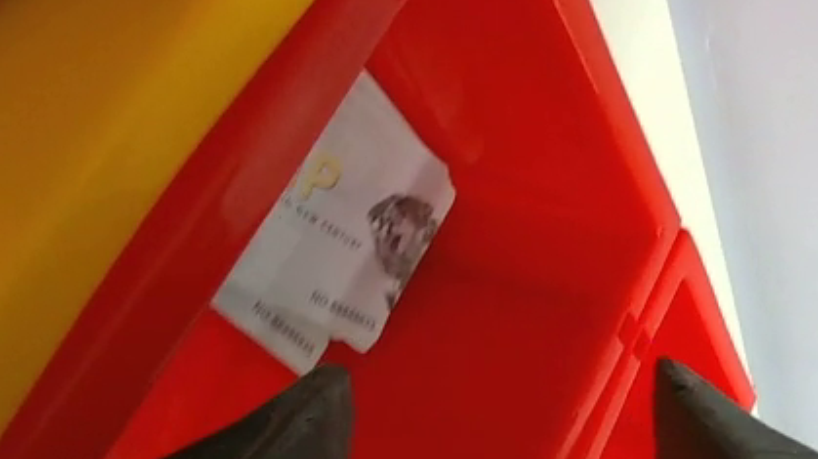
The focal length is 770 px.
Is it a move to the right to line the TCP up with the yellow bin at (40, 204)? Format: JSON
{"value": false}
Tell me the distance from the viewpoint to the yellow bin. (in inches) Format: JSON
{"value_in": 3.1}
